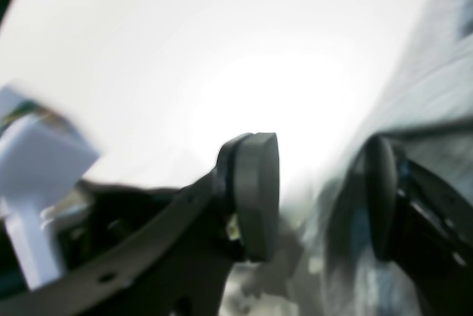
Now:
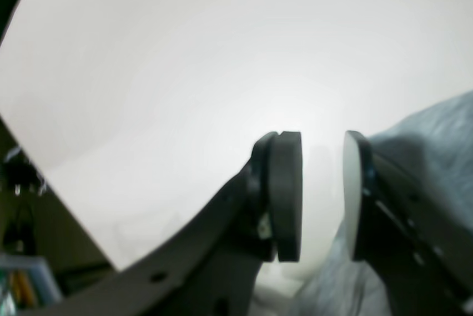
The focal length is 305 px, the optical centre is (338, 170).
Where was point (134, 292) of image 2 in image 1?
on the gripper
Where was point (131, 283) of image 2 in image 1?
on the gripper
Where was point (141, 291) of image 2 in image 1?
on the gripper
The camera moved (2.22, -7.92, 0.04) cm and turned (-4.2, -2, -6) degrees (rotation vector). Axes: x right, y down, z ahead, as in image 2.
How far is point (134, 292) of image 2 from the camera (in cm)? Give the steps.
Same point in image 1: it moves with the camera, so can't triangulate
Depth by eye ≈ 5.1 cm
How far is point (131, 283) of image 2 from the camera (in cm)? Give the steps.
Same point in image 1: it moves with the camera, so can't triangulate
Depth by eye ≈ 5.4 cm
